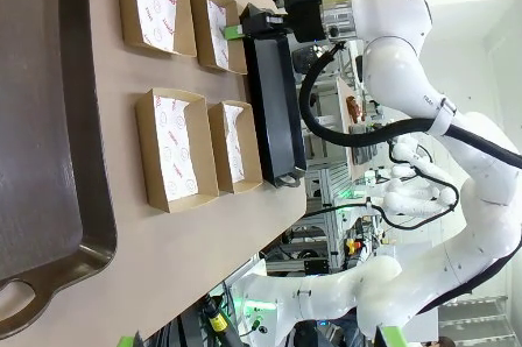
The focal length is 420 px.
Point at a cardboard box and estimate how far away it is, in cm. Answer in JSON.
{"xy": [245, 121], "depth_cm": 77.9}
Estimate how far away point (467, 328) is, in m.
4.809
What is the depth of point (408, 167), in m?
2.709
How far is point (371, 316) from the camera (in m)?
0.942
